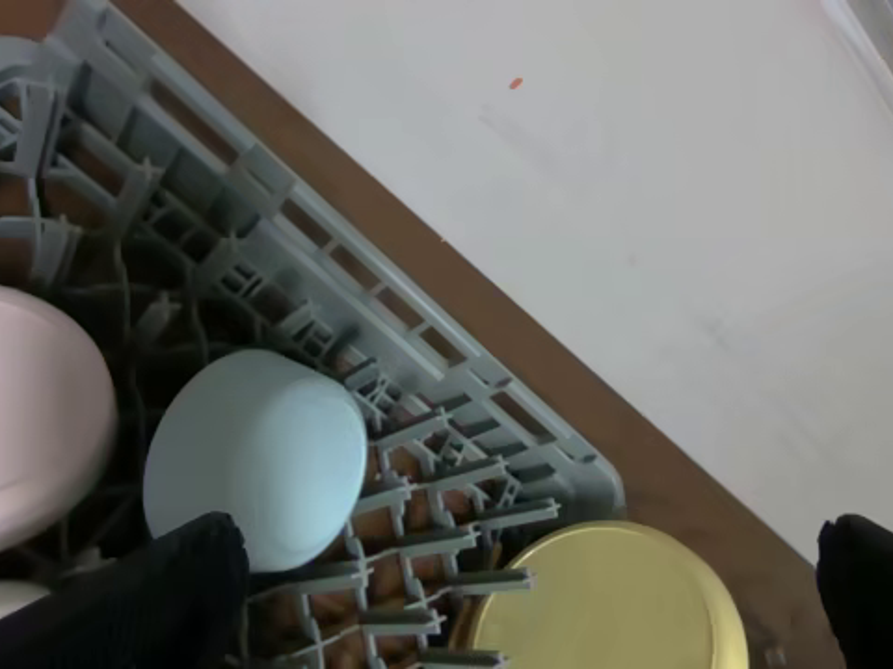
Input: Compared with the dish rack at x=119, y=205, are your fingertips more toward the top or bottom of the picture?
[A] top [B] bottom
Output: B
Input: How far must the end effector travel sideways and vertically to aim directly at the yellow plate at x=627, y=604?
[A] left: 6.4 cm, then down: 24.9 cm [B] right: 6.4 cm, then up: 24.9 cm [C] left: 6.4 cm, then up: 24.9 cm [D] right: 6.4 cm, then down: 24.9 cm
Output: D
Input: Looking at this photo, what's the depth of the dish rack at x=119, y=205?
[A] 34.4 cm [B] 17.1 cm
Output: A
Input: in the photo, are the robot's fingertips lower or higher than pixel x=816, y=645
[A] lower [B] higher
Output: B
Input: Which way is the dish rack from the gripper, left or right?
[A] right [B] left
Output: B
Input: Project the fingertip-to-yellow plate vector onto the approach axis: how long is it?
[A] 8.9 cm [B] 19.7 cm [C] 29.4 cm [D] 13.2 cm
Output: B
